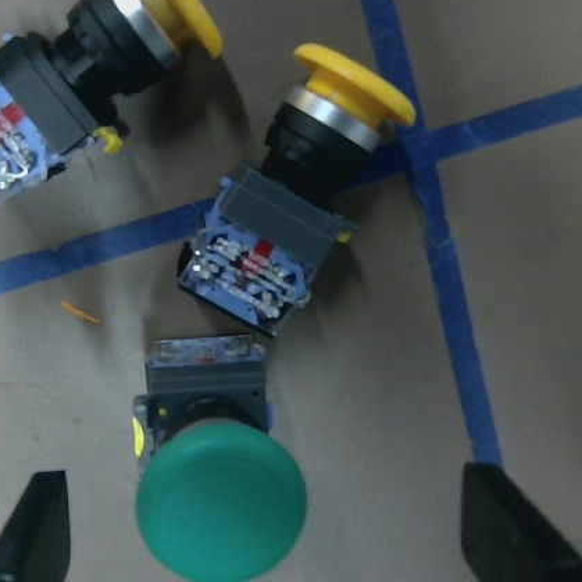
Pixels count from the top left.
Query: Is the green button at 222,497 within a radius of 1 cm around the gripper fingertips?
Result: Nope
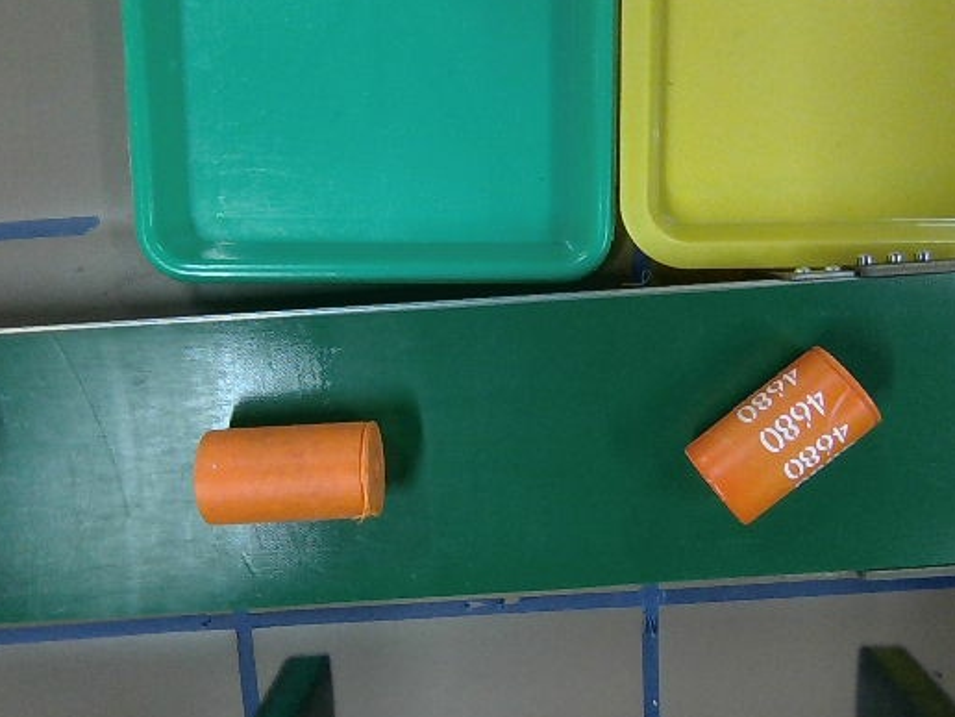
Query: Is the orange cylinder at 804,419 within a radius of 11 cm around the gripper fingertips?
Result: Nope
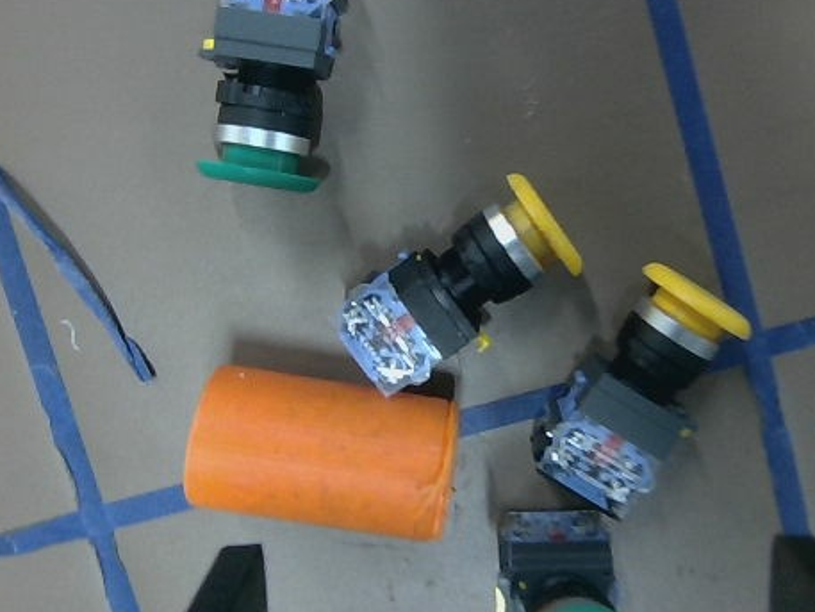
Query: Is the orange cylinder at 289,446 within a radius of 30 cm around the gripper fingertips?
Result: Yep
